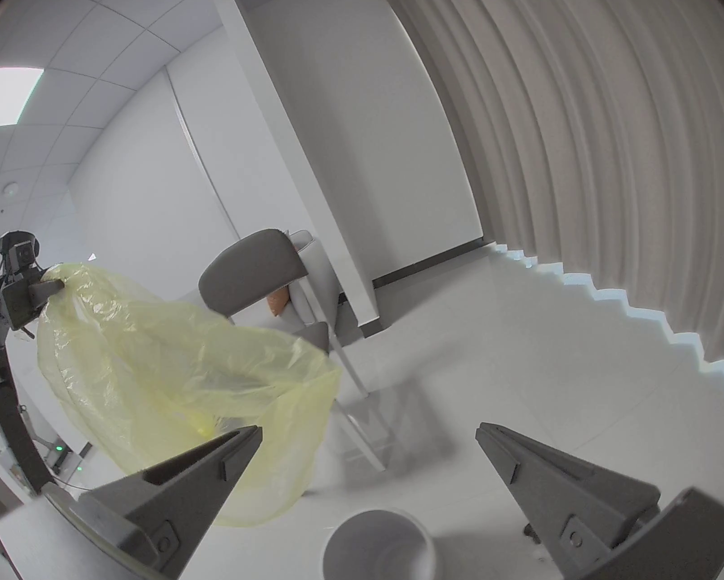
Question: Can you tell how far the spot at pixel (x=437, y=232) is from the camera? (in centimeters)
Answer: ~195.7 centimetres

Question: farther from camera: the spot at pixel (x=425, y=186) or the spot at pixel (x=545, y=209)?
Answer: The spot at pixel (x=425, y=186)

Question: Is it more than 70 centimetres from the camera to the spot at pixel (x=545, y=225)?
Answer: Yep

Question: Which is the more faraway one, the spot at pixel (x=389, y=262) or the spot at pixel (x=405, y=438)?
Answer: The spot at pixel (x=389, y=262)

Question: How much distance lies between the spot at pixel (x=405, y=438) and the spot at pixel (x=545, y=209), point to point? (in centimeters)
Answer: ~138.4 centimetres

